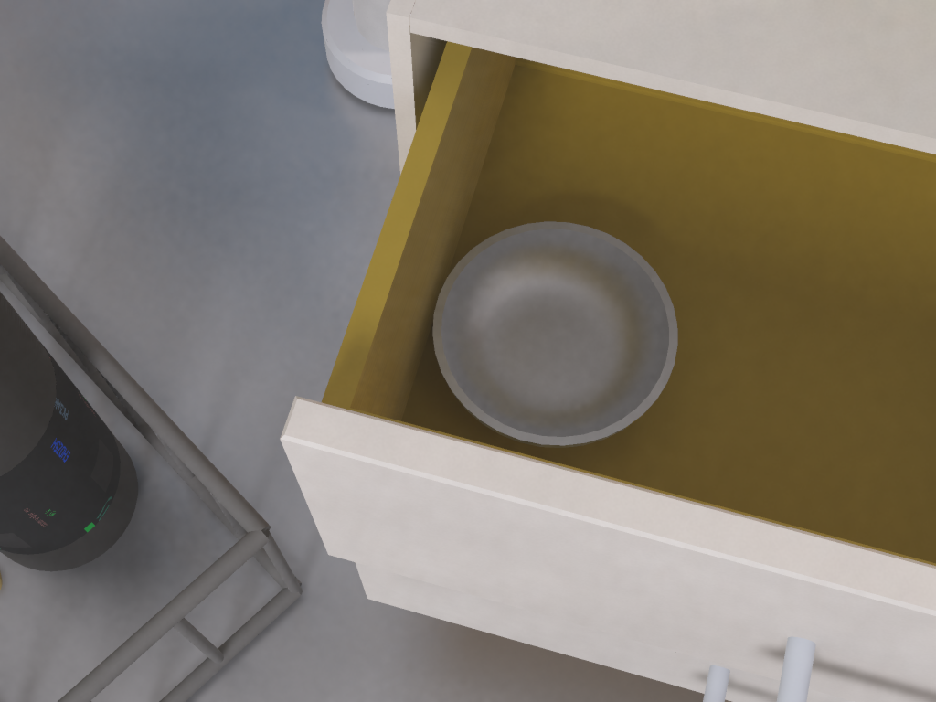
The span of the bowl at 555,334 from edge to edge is 3.3 inches.
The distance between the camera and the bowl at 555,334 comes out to 17.5 inches.
